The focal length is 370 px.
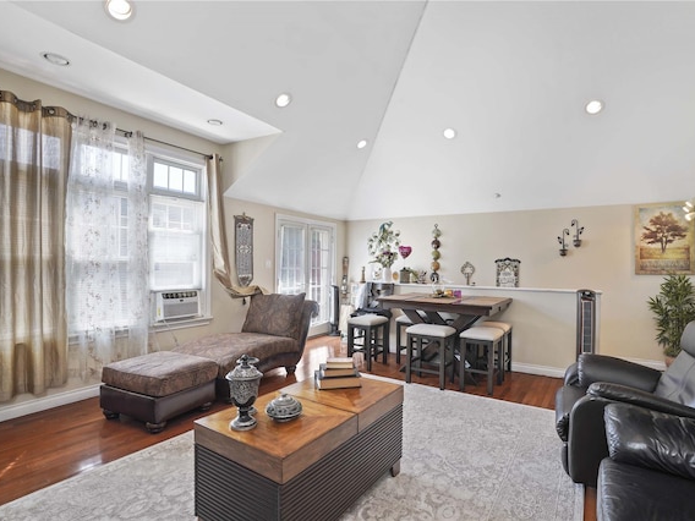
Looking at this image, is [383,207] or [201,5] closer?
[201,5]

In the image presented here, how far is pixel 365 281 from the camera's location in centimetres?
628

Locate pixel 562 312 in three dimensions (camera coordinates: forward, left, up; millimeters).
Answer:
(4231, -2485, -601)

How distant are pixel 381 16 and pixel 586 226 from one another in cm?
371

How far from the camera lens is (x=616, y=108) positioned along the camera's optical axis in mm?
3882

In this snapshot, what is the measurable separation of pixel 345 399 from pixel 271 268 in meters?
3.67

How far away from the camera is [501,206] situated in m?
5.40

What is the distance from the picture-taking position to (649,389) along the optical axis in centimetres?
240

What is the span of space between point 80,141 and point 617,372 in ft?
15.5

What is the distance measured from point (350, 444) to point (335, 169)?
4.28m

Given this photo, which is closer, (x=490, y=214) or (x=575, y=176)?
(x=575, y=176)

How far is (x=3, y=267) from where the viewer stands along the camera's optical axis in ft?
9.60

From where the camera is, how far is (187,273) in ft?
14.8

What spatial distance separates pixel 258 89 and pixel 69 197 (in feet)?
6.37

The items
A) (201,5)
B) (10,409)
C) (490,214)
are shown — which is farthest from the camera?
(490,214)

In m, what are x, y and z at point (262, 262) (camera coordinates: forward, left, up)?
(5.39, 1.22, -0.03)

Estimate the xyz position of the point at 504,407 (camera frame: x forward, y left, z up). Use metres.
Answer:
(3.30, -1.41, -1.32)

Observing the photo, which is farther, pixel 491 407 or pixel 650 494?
pixel 491 407

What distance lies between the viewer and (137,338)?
3.81m

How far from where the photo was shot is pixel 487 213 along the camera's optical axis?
5.56m

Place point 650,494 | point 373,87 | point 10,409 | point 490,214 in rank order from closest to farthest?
1. point 650,494
2. point 10,409
3. point 373,87
4. point 490,214

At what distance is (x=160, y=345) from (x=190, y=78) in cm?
274

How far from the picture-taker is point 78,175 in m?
3.39
